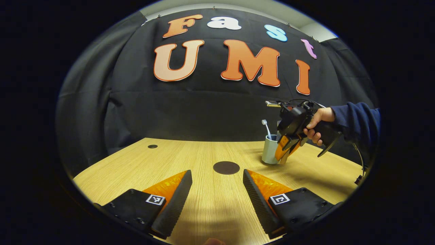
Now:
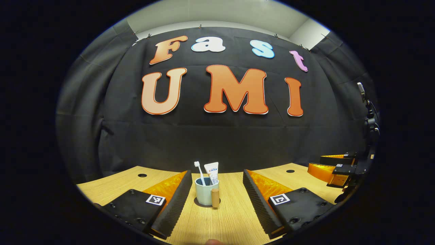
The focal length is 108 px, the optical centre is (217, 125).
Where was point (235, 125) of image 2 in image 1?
[249, 93]
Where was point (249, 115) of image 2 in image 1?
[263, 86]
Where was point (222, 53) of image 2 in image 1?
[238, 31]
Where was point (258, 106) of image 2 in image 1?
[271, 79]
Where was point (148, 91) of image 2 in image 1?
[162, 60]
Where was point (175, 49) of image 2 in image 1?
[190, 25]
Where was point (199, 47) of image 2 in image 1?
[215, 24]
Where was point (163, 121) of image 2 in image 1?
[177, 88]
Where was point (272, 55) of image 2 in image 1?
[285, 39]
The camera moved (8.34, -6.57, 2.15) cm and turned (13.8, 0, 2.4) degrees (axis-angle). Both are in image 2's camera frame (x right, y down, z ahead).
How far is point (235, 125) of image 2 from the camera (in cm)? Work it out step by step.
Same point in image 1: (249, 93)
Lens distortion: too large to triangulate
Depth ≈ 61.2 cm
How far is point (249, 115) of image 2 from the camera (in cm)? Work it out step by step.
Same point in image 1: (263, 86)
Lens distortion: too large to triangulate
Depth ≈ 61.5 cm
